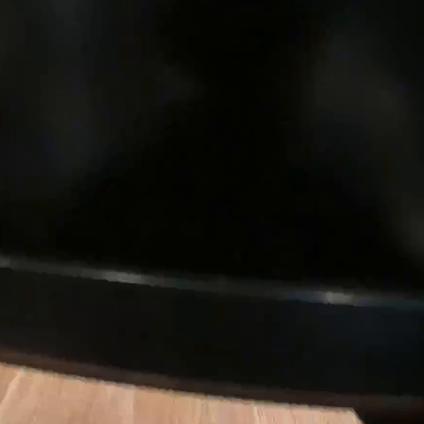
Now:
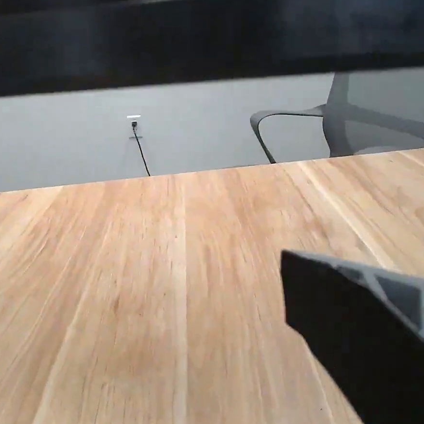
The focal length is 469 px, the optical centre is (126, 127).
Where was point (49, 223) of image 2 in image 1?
hidden
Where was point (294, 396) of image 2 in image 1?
out of view
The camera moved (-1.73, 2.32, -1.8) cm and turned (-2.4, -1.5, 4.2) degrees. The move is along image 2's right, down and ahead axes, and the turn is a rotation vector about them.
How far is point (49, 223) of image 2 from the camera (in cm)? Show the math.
In image 1: hidden, so can't triangulate
Depth ~ 57.5 cm
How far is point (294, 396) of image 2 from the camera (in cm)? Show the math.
In image 1: out of view, so can't triangulate
Depth ~ 26.1 cm
